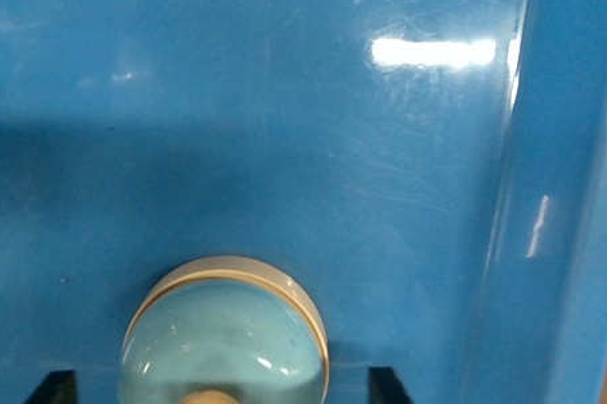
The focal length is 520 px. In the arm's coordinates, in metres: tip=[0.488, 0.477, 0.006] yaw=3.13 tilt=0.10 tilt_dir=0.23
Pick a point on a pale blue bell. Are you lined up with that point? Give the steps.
Pale blue bell: pixel (223, 371)
Where the gripper would land: (222, 380)
Error right in the image ~ 0.006 m
Error up in the image ~ 0.018 m
Image right, in the arm's axes = (cos(yaw), sin(yaw)) = (cos(3.13), sin(3.13)) = (-1.000, 0.012)
Image up, in the arm's axes = (-sin(yaw), cos(yaw)) = (-0.012, -1.000)
Move = error right * image right + error up * image up = 0.006 * (-1.000, 0.012) + 0.018 * (-0.012, -1.000) = (-0.006, -0.018) m
Target = tip + move = (0.488, 0.477) + (-0.006, -0.018) = (0.482, 0.459) m
Length of the move = sqrt((-0.006)**2 + (-0.018)**2) = 0.019 m
Lined up (within 0.02 m)? 0.019 < 0.02, so yes
